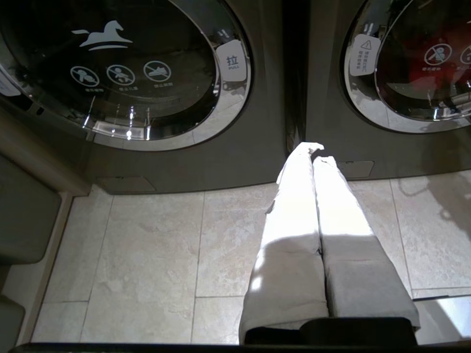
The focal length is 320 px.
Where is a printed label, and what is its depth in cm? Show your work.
Position in the image: (366, 45)
Endpoints: (350, 53), (376, 58)
Span in pixels = √((376 − 350)² + (58 − 53)²) = 26 px
Real span ≈ 5.6 cm
Distance from the camera = focal length × real span ÷ span in pixels = 320 × 5.6 ÷ 26 = 68.9 cm
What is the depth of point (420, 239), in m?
1.07
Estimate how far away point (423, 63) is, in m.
0.69
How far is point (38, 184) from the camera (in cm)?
101.4
